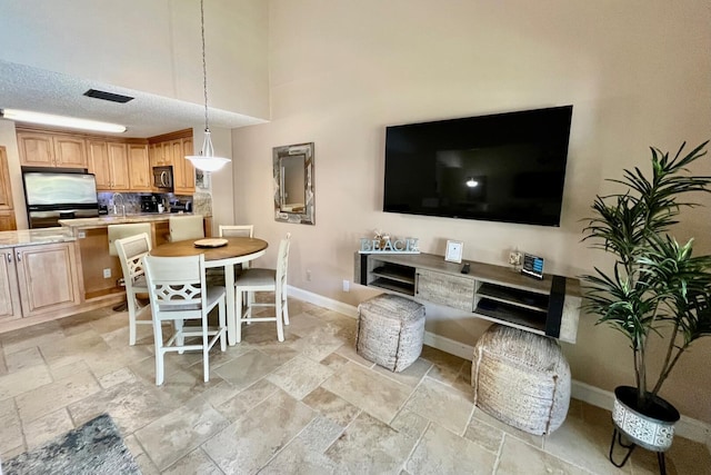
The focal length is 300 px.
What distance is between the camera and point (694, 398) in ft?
6.12

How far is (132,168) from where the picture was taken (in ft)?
18.4

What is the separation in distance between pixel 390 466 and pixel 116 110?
14.5 feet

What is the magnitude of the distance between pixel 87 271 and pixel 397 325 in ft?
12.4

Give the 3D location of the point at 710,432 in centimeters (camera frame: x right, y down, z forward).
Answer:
(214, 117, 181)

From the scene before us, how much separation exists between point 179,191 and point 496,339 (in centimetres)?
501

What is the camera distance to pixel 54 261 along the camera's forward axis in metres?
3.20

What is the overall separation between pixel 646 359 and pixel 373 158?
2597mm

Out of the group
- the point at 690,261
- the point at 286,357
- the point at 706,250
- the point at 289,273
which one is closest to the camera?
the point at 690,261

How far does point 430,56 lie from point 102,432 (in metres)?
3.58

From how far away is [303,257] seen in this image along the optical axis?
3.91 m

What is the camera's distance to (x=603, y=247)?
2033 millimetres

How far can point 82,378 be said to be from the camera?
90.9 inches

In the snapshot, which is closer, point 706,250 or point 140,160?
point 706,250

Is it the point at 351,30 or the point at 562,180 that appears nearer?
the point at 562,180

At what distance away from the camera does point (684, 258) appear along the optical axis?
1.44 meters

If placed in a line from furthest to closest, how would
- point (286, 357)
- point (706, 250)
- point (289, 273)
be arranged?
point (289, 273) > point (286, 357) > point (706, 250)

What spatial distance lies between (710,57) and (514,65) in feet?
3.29

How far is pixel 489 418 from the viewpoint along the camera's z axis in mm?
1995

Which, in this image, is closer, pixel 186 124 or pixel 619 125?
pixel 619 125

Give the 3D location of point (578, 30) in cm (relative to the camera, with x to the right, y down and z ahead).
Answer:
(147, -136, 198)

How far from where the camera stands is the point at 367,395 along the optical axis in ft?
7.18

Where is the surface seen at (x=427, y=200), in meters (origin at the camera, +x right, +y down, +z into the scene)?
(0.63, -0.32, 2.64)
